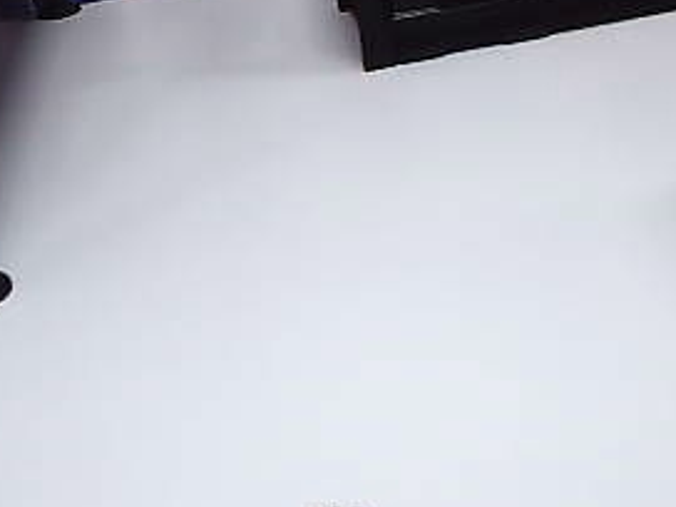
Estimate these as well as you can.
The distance from the camera to the point at [187, 277] comes out to 412 mm.
Seen from the camera, the point at [147, 416] lies at a depth of 342 mm.
The actual distance between the point at [555, 438] and the point at [555, 50] is close to 290 mm.
The depth of the point at [625, 428] is 305 mm.
Of the point at [33, 48] and the point at [555, 50], the camera is closer to the point at [555, 50].
The point at [262, 237] sits 431 mm from the camera.
The photo places the point at [555, 438] at a depth of 305 mm.
